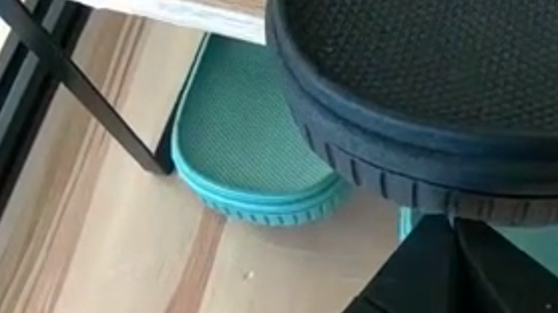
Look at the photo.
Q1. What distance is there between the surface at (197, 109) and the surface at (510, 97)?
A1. 0.200 m

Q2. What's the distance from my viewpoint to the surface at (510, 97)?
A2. 0.093 m

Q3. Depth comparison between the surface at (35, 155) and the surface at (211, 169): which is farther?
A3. the surface at (35, 155)

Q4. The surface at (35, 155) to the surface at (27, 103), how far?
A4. 0.023 m

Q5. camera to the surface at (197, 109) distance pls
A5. 0.281 m

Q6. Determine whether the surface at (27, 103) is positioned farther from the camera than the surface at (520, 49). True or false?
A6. true

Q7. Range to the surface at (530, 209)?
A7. 0.093 m

